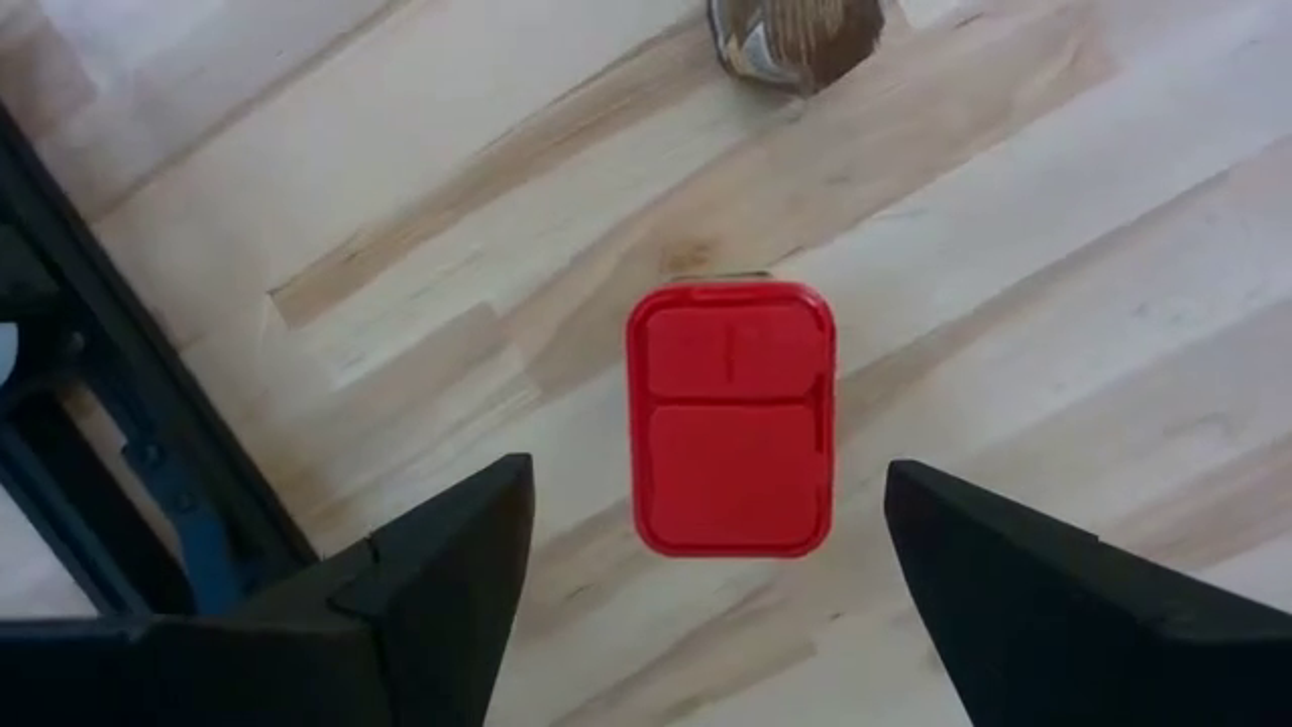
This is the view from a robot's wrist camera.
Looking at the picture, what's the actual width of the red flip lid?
48 mm
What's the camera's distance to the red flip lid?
153 mm
